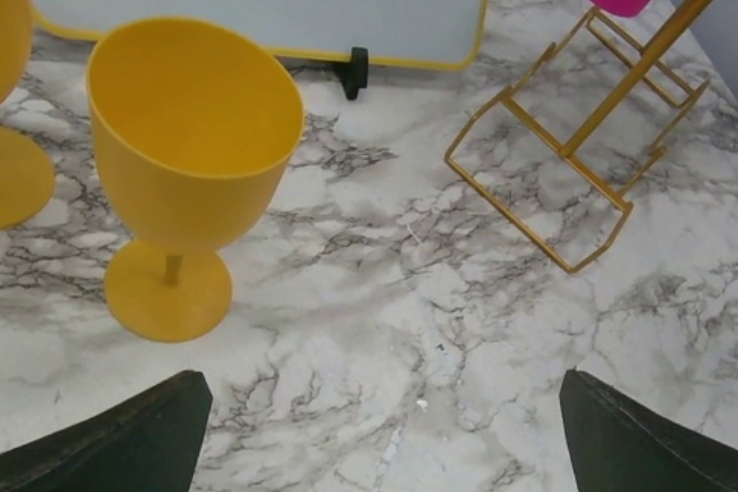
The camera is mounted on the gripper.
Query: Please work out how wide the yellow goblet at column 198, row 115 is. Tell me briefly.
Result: The yellow goblet at column 198, row 115: about 7.5 cm.
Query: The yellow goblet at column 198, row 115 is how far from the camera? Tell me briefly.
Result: Close to 28.4 cm.
